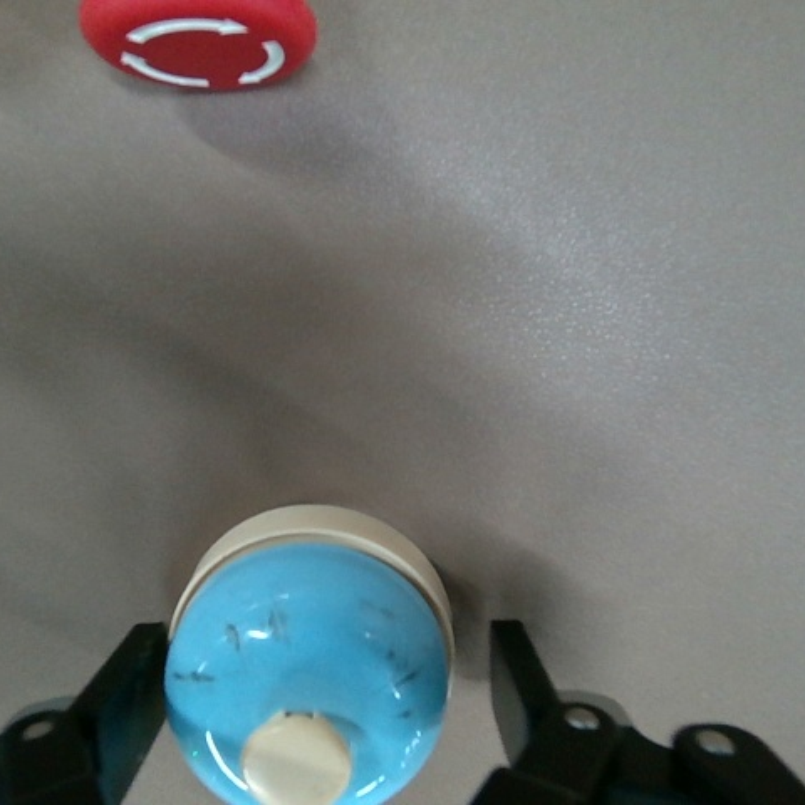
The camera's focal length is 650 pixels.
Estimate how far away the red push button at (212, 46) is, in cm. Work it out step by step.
Actual size ≈ 3.7 cm
Edges: (91, 46), (314, 46)
Size in the image = 314 − 91 = 223 px
Distance = focal length × actual size / size in the image = 650 × 3.7 / 223 = 10.8 cm
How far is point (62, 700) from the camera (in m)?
0.158
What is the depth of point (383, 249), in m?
0.133
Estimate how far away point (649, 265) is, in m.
0.133
